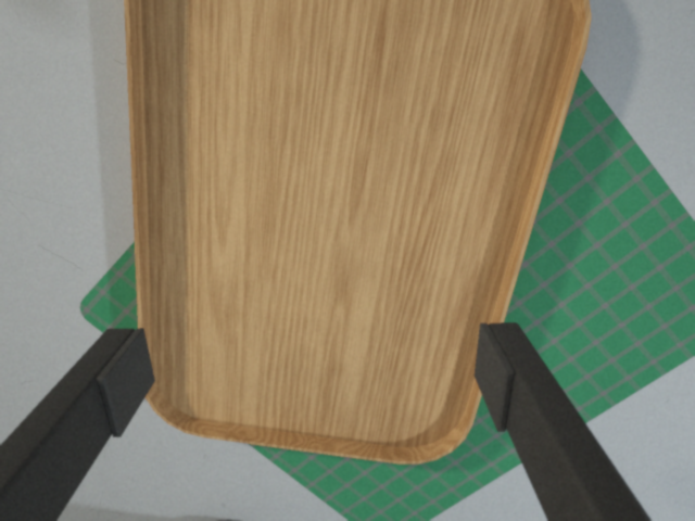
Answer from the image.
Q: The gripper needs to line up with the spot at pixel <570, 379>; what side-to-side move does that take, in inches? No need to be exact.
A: Right by 5 inches.
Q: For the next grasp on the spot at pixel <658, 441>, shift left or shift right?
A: Right.
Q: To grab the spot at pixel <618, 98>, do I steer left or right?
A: Right.
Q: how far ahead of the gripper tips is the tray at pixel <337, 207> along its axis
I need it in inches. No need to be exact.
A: 4 inches.
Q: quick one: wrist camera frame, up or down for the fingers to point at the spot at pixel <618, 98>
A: Up.
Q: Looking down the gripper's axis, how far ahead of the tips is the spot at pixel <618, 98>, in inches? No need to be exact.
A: 4 inches.
